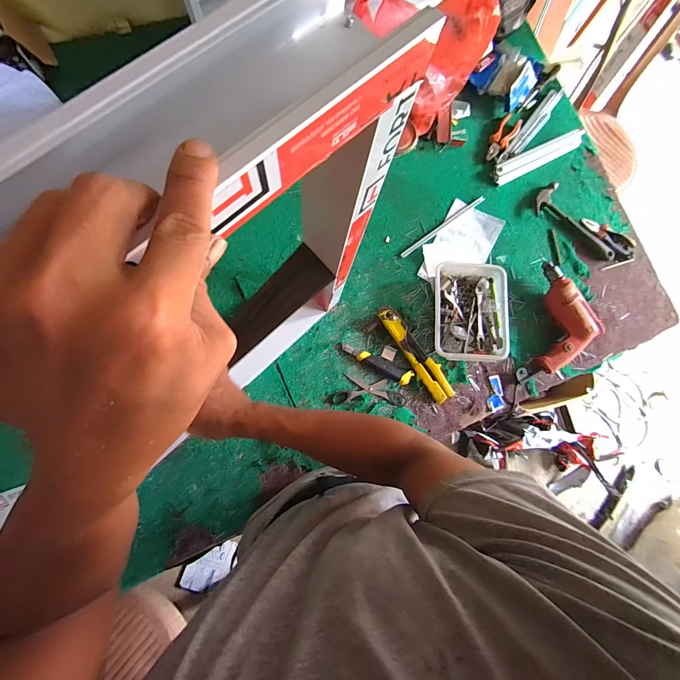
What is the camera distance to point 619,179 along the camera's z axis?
47.39 inches

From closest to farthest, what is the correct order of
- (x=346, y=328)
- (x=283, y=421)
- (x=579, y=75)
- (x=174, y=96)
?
1. (x=174, y=96)
2. (x=283, y=421)
3. (x=346, y=328)
4. (x=579, y=75)

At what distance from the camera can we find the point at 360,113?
0.190 m

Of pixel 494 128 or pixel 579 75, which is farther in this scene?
pixel 579 75

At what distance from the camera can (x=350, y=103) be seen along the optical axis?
0.175 metres

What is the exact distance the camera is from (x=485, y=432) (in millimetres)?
1335

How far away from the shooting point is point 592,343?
31.47 inches

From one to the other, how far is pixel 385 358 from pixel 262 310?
0.341 metres

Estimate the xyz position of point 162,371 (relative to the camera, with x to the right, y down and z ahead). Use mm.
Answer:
(-66, 12, 120)

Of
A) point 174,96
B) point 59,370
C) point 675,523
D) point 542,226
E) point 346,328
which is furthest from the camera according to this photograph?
point 675,523

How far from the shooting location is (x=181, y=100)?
0.185 meters

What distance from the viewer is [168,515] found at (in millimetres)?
646

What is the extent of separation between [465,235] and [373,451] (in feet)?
2.070

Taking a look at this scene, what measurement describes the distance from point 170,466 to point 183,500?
0.235ft

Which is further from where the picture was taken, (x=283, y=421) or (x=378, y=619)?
(x=283, y=421)

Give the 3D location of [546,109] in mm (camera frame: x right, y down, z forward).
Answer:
(564, -627, 879)

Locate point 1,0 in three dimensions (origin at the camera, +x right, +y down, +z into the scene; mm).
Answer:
(-671, -673, 639)

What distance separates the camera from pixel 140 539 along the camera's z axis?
61.9 cm

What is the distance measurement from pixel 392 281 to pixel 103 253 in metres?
0.699

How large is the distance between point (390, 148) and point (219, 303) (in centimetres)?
56.8

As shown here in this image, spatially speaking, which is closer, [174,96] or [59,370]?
[59,370]

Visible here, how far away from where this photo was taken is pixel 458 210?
814 millimetres

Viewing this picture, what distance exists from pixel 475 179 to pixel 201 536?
1042 millimetres
